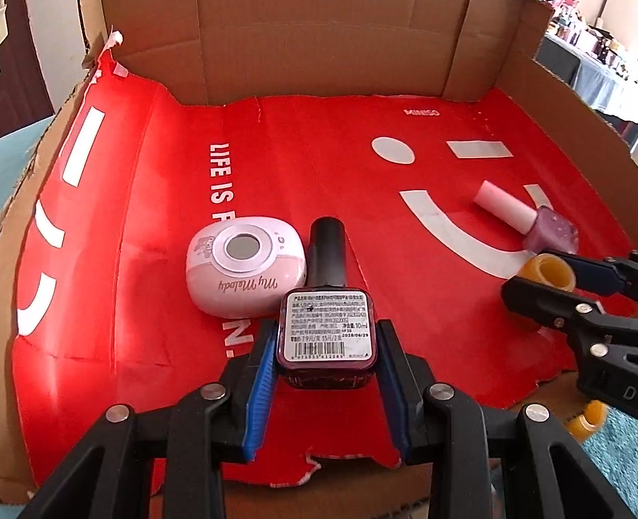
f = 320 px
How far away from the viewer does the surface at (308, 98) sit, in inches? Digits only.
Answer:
9.6
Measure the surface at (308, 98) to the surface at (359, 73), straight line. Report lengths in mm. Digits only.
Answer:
49
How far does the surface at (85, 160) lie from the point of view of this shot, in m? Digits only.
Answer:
0.137
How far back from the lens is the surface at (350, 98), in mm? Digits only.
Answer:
252
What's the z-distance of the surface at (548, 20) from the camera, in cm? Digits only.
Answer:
17.2
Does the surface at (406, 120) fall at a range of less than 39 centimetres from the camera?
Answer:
yes
